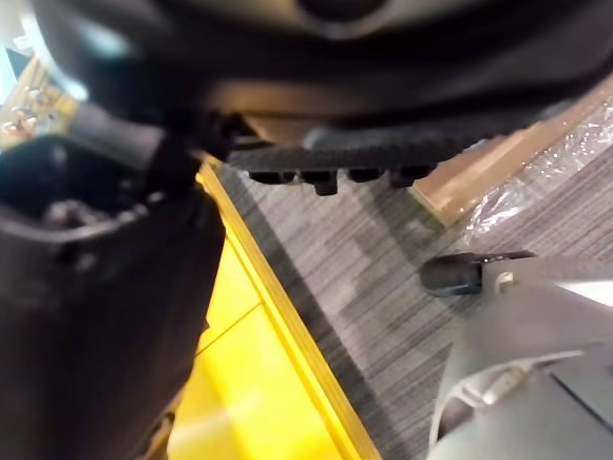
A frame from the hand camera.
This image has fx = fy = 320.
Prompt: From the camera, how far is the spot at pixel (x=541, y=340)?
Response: 0.165 m

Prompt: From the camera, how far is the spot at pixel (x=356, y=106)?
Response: 0.051 m

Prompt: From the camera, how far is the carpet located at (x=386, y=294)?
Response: 0.657 m

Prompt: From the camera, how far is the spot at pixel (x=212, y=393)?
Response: 0.527 m

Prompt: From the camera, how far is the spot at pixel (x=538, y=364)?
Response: 0.145 m

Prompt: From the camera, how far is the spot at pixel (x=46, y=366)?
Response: 0.092 m

